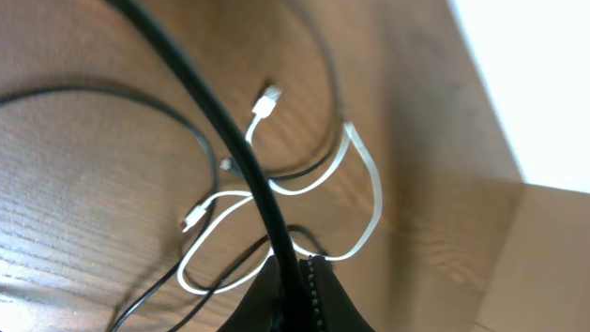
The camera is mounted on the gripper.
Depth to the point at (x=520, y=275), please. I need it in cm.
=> 76.1 cm
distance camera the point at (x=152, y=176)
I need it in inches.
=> 9.3 in
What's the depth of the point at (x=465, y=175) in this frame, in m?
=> 0.595 m
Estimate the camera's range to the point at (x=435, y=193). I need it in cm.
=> 53.0 cm
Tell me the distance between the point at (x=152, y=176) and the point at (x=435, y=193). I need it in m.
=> 0.464 m
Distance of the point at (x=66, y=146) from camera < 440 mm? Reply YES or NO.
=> YES
